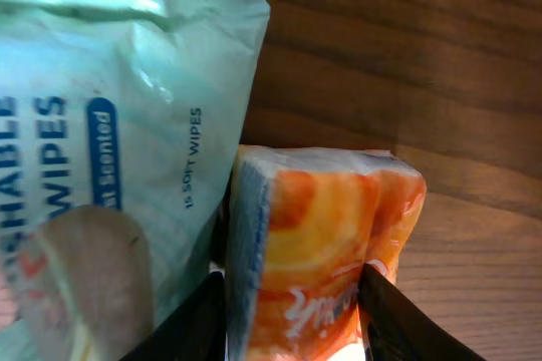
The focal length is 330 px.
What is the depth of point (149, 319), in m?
0.068
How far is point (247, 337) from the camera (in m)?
0.075
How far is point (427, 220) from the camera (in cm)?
11.8
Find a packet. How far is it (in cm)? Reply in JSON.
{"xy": [327, 202], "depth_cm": 7.0}
